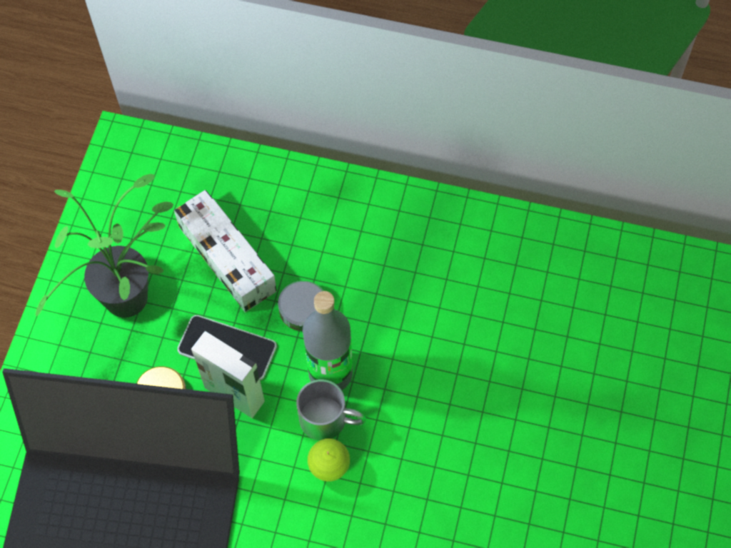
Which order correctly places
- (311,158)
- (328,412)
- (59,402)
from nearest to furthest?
1. (59,402)
2. (328,412)
3. (311,158)

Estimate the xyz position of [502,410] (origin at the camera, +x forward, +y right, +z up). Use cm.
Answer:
(227.4, 23.1, -23.1)

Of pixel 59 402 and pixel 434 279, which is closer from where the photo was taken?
pixel 59 402

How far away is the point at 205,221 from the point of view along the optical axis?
2.36 metres

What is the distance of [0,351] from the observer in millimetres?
3242

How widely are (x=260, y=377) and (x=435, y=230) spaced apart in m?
0.42

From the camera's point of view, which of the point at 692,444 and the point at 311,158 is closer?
the point at 692,444

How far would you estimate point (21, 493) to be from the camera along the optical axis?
86.97 inches

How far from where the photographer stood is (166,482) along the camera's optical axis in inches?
87.13

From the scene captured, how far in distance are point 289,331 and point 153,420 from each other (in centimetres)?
32.5

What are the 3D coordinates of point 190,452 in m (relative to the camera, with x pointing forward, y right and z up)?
(2.180, -0.282, -0.289)

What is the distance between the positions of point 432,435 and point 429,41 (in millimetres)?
653

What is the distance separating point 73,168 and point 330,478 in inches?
61.77

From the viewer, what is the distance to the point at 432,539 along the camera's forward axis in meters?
2.18

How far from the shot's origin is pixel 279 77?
7.946ft

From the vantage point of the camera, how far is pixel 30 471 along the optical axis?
2225mm

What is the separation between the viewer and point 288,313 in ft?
7.60
